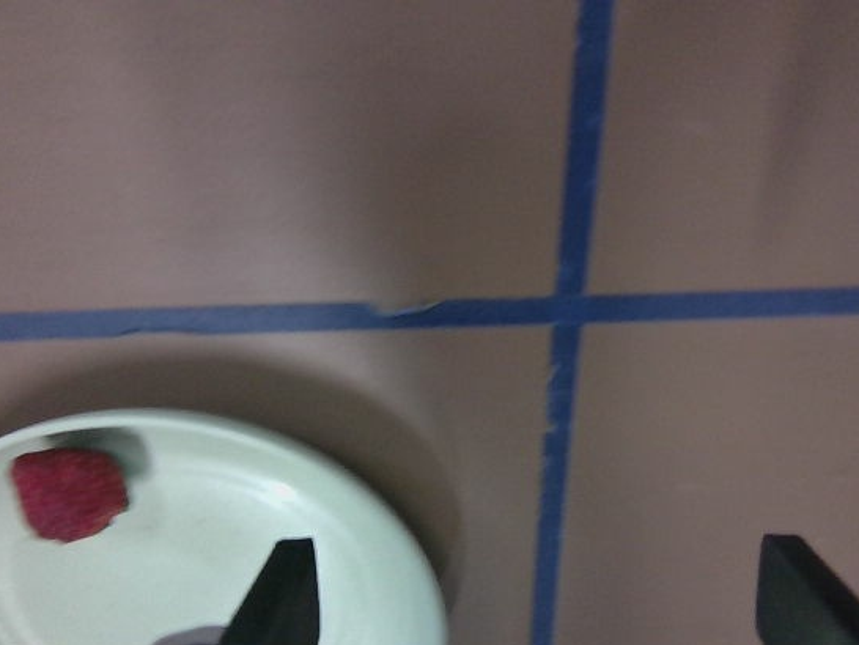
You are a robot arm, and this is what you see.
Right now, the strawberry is 16.3 cm from the gripper tips.
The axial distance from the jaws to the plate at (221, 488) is 9.3 cm.
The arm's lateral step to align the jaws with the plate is 10.5 cm to the left.
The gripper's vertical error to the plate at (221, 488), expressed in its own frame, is 2.1 cm down.
